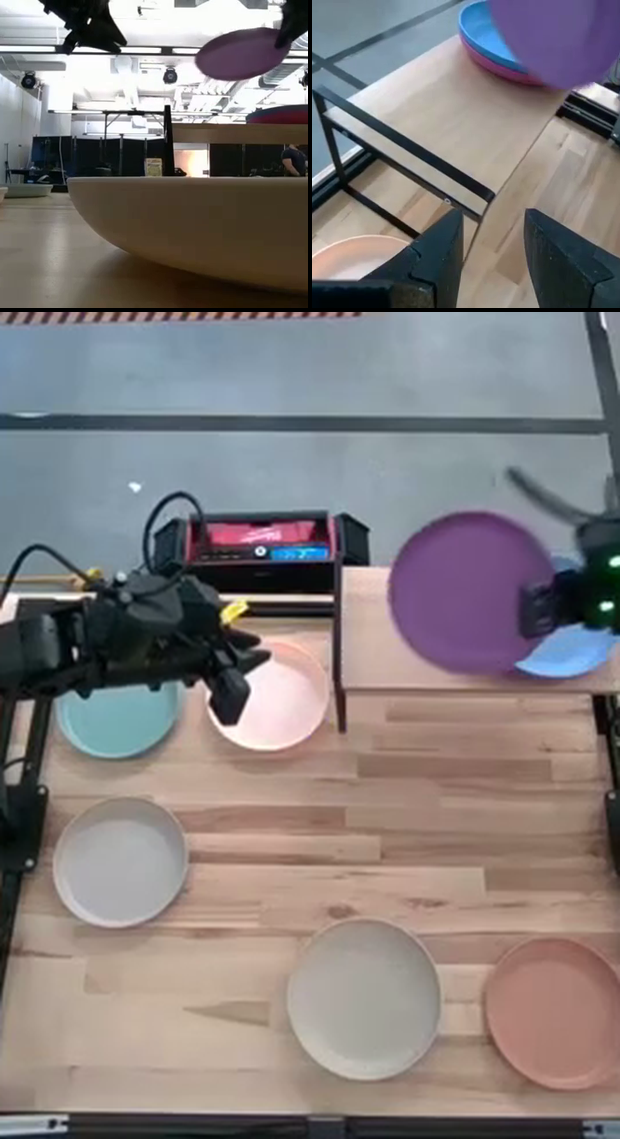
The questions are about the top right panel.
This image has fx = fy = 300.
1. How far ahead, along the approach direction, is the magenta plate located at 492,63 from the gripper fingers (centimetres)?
~31.2 centimetres
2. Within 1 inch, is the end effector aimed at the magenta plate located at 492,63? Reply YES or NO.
NO
